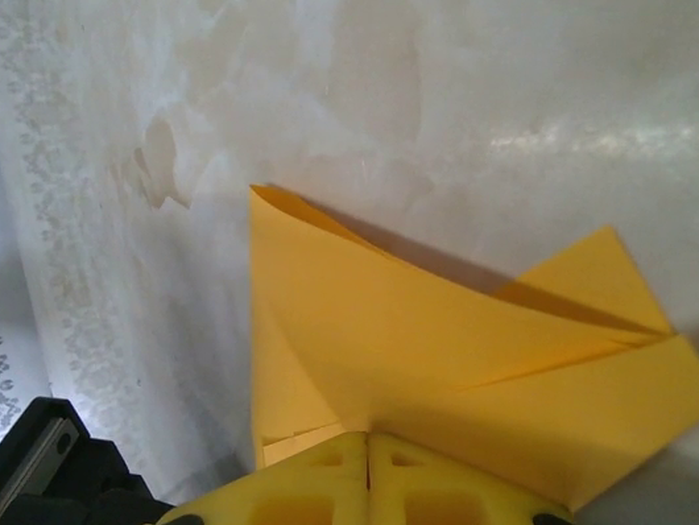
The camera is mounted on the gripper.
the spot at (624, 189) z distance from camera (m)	0.052
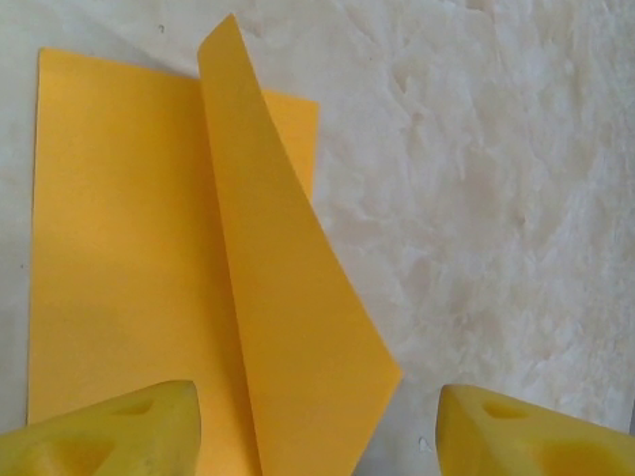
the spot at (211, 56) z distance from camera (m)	0.153
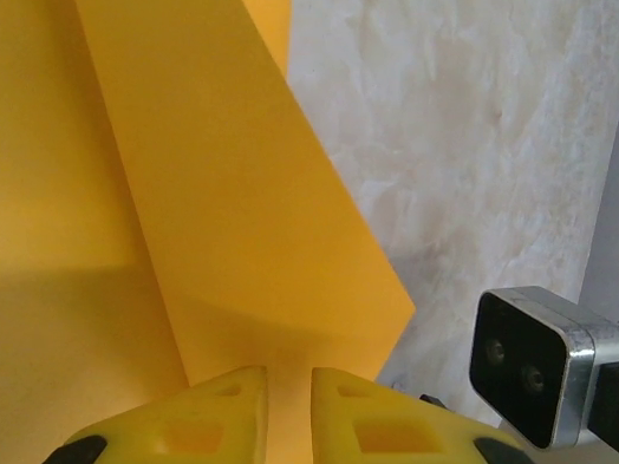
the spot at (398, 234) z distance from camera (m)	0.197
